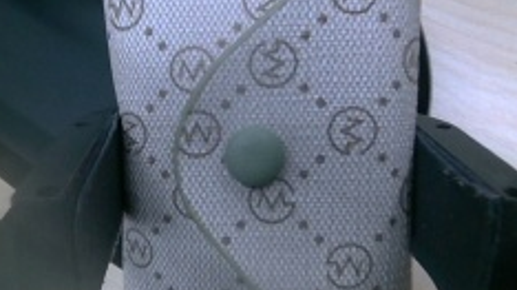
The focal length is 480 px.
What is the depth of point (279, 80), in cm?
8.2
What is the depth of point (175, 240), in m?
0.088
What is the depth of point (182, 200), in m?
0.087
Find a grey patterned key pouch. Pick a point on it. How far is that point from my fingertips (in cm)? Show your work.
Where the fingertips would meet: at (251, 151), depth ≈ 11.2 cm
Grey patterned key pouch: at (264, 21), depth ≈ 8.1 cm
Ahead = object depth - fingertip depth = 8.1 - 11.2 = -3.1 cm
Right of the fingertips ≈ 0.0 cm
Down from the fingertips ≈ -2.4 cm
Straight-line distance = √(ahead² + right² + down²) = √((-3.1)² + 0.0² + (-2.4)²) = 3.9 cm
